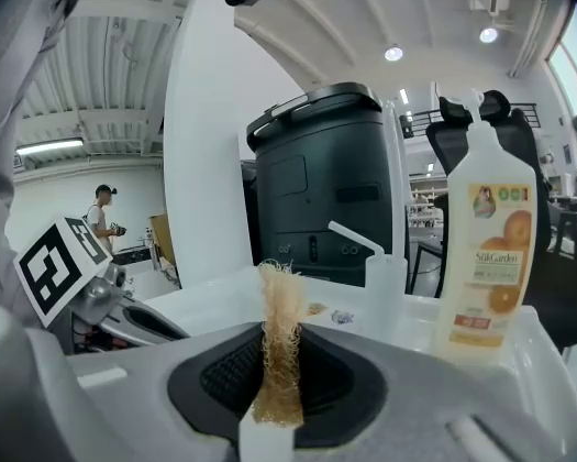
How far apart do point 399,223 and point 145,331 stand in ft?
0.973

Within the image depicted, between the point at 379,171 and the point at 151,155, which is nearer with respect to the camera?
the point at 379,171

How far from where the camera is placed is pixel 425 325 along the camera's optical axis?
0.188 m

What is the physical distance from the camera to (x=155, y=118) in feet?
5.802

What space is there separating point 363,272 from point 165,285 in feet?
2.628

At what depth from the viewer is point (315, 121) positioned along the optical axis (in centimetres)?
47.9

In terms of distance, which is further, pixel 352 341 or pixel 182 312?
pixel 182 312

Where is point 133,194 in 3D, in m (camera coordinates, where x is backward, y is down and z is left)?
(-2.519, -0.782, 3.057)

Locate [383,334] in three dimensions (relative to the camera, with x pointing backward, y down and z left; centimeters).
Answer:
(-19.3, 14.6, -13.7)

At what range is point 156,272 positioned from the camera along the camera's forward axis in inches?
23.38

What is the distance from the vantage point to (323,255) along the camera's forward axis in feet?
1.699

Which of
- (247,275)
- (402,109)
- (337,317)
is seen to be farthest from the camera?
(402,109)

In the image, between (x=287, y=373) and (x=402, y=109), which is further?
(x=402, y=109)

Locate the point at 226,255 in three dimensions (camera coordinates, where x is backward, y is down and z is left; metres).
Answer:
(-0.542, 0.084, 0.211)

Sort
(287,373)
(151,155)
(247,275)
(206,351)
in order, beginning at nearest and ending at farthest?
(206,351) < (287,373) < (247,275) < (151,155)

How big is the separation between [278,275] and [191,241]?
0.456 meters

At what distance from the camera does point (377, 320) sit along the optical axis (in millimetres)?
199

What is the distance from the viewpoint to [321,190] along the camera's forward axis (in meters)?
0.499

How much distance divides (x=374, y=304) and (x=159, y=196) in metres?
3.974

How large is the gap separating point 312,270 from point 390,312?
36.0 cm

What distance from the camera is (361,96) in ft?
1.271

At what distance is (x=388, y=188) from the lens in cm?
42.3

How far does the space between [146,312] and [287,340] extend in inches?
6.88
